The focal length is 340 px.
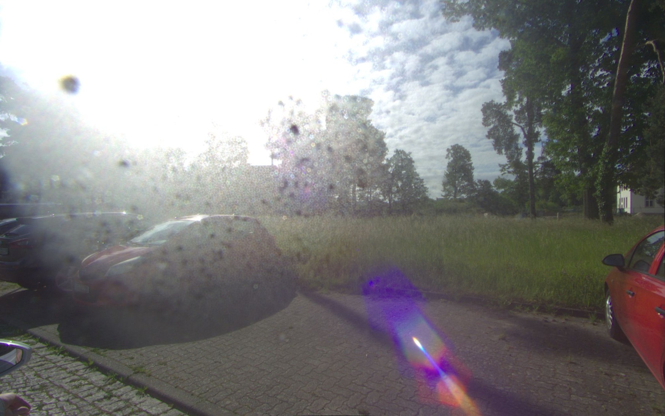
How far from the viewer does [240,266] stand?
22.5 ft

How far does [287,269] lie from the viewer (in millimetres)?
8065

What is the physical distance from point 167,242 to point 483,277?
558 centimetres

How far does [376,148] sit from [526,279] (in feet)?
160

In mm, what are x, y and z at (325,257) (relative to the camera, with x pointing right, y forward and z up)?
(-182, 8043, -983)

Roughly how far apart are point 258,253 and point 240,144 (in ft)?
222

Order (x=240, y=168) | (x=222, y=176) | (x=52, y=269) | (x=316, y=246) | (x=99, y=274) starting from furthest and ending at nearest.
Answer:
(x=222, y=176)
(x=240, y=168)
(x=316, y=246)
(x=52, y=269)
(x=99, y=274)

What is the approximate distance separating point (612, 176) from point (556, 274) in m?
18.7

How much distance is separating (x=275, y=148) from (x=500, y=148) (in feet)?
104

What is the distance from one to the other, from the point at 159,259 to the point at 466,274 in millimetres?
5443

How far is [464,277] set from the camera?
21.1 feet

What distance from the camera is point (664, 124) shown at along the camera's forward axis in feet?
49.3

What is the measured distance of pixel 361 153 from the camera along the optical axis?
171 ft

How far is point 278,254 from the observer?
7.85 m

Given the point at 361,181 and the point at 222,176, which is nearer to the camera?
the point at 361,181

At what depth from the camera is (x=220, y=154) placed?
71546 millimetres

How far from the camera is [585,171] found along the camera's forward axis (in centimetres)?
2338

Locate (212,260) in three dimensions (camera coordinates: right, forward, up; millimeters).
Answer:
(-2225, 6265, -816)

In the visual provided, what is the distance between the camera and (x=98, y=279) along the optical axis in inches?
202

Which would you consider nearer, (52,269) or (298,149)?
(52,269)

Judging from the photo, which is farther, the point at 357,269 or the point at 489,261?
the point at 357,269

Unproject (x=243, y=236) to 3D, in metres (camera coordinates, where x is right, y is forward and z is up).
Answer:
(-2.26, 8.58, -0.53)

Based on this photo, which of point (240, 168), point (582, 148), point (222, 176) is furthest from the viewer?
point (222, 176)
